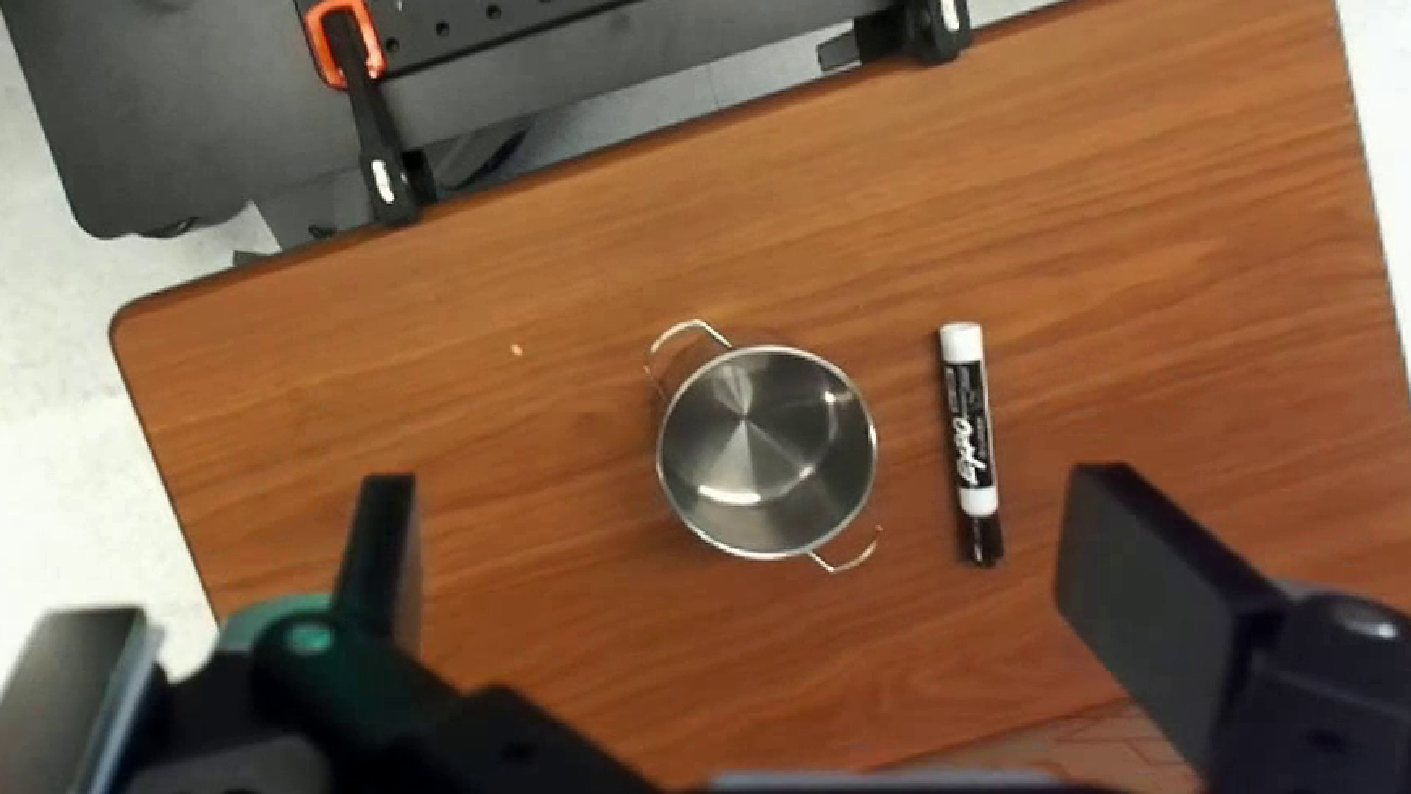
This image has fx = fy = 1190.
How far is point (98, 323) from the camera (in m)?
1.481
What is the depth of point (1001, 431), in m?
0.593
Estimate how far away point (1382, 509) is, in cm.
59.4
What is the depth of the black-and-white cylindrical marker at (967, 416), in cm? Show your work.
Physical span ≈ 12.4 cm
Endpoints: (958, 323), (983, 565)
Span in pixels = √((983 − 958)² + (565 − 323)²) = 243 px
Depth = focal length × physical span ÷ span in pixels = 1190 × 12.4 ÷ 243 = 60.7 cm
